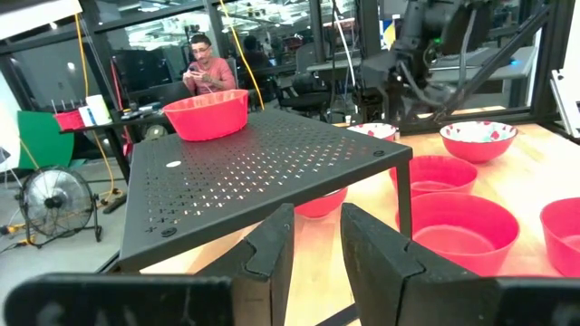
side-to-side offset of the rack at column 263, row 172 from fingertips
It's 3.6 centimetres left.

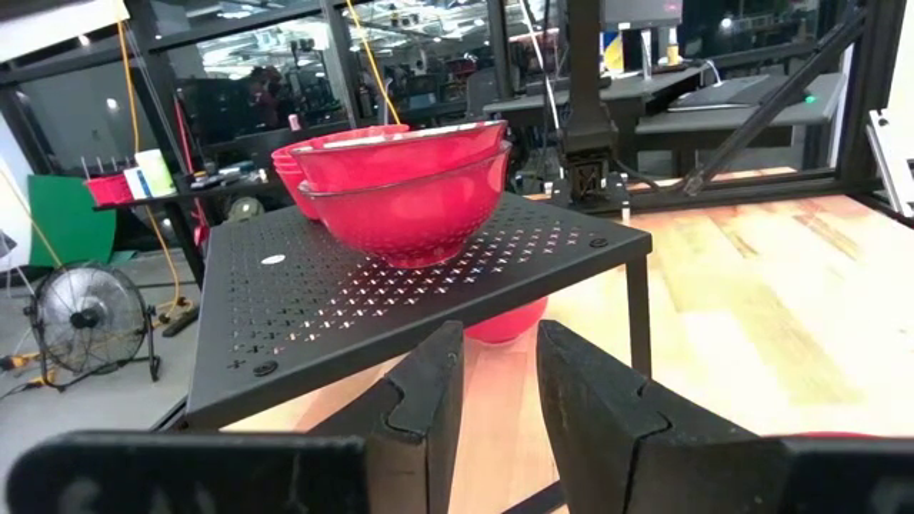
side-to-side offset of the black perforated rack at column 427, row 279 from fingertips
It's 2.8 centimetres left.

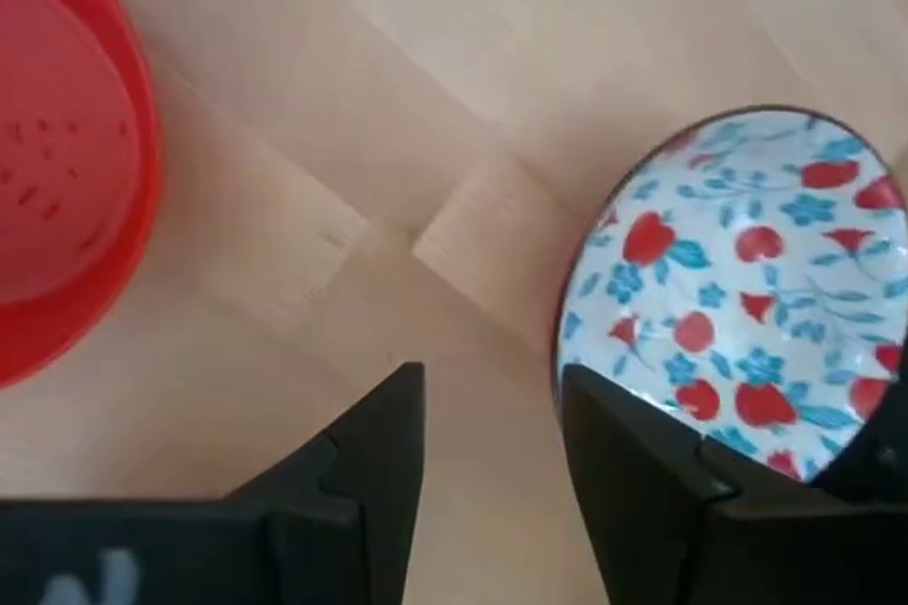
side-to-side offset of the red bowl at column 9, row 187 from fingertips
It's 13.0 centimetres left.

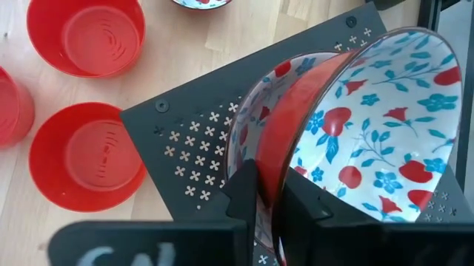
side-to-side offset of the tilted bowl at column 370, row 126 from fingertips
It's 7.5 centimetres right.

